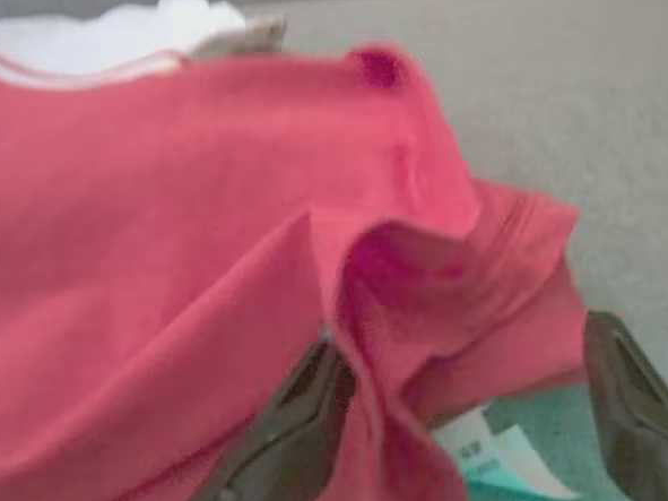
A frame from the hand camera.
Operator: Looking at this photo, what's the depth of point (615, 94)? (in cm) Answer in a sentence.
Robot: From the viewpoint of this photo, point (615, 94) is 21 centimetres away.
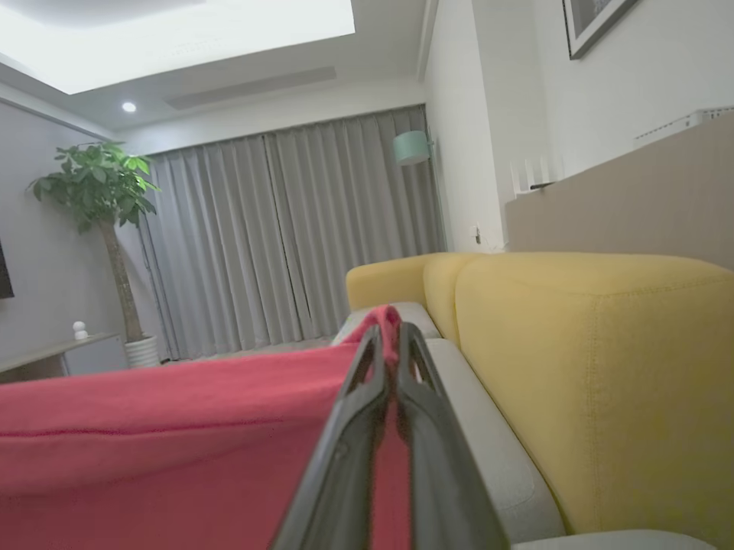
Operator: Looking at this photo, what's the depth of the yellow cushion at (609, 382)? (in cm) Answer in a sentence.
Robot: From the viewpoint of this photo, the yellow cushion at (609, 382) is 50 centimetres away.
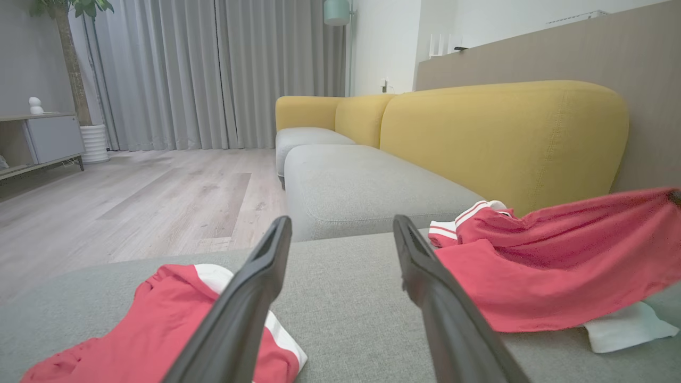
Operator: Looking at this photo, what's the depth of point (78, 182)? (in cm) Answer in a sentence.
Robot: From the viewpoint of this photo, point (78, 182) is 187 centimetres away.
